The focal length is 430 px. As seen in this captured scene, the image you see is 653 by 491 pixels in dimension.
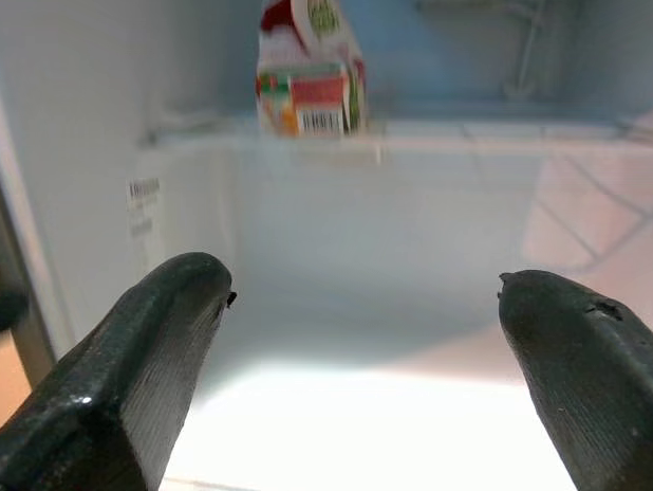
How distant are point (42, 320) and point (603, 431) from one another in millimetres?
281

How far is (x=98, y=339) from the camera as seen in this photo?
64 mm

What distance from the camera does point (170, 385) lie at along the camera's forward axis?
72mm

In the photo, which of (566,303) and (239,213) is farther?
(239,213)

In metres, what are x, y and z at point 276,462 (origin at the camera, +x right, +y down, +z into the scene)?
(-0.030, 0.132, 0.260)

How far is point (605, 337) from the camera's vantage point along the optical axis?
0.219 ft

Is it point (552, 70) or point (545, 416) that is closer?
point (545, 416)

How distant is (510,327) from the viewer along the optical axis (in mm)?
95

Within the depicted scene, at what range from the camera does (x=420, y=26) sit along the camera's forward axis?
404 mm

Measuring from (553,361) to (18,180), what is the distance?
25.8 centimetres

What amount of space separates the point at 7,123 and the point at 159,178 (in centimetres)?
10.6

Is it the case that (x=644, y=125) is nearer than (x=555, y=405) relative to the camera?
No

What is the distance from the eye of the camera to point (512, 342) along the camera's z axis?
0.095m

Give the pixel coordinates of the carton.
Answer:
[306, 82]

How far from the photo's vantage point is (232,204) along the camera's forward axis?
1.313 ft

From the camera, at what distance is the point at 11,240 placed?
0.767ft

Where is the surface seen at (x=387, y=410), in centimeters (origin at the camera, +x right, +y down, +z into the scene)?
(4.2, 11.2, 29.3)

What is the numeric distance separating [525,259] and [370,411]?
19.3 centimetres
